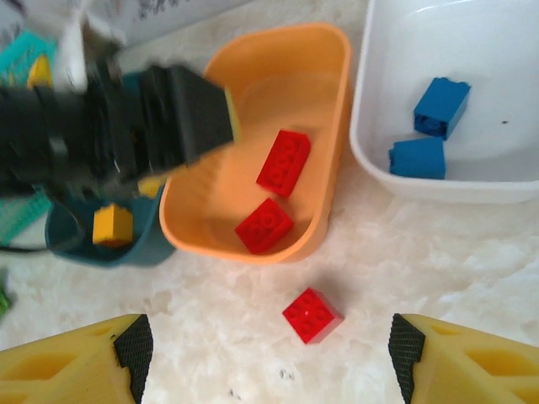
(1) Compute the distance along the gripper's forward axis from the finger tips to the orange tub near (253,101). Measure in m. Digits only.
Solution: 0.352
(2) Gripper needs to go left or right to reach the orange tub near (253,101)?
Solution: left
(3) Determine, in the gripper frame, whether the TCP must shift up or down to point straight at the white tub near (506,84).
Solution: up
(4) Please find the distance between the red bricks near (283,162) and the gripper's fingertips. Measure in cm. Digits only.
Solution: 25.5
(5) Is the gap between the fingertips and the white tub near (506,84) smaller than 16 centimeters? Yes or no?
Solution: No
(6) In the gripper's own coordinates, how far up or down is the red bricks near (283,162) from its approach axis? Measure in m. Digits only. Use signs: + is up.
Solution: -0.035
